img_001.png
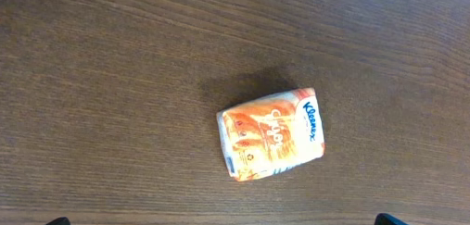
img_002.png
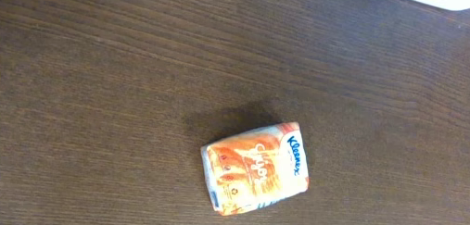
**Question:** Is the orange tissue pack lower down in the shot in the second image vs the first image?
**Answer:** yes

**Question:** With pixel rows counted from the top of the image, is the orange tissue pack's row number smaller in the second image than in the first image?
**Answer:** no

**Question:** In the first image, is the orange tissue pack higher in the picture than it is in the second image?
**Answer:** yes

